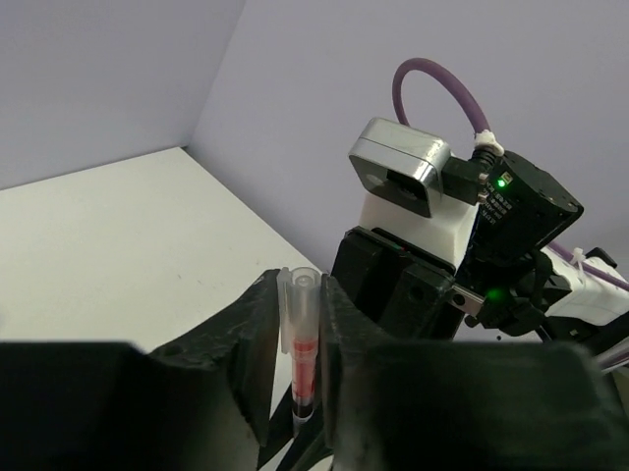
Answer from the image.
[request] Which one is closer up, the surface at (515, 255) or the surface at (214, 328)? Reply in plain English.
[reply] The surface at (515, 255) and the surface at (214, 328) differ in depth, and the closer of them is the surface at (214, 328).
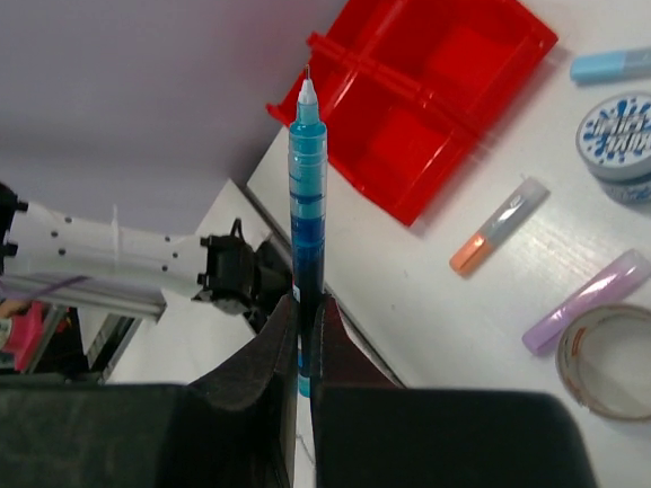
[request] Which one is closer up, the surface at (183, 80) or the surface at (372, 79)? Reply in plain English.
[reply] The surface at (183, 80) and the surface at (372, 79) differ in depth, and the closer of them is the surface at (372, 79).
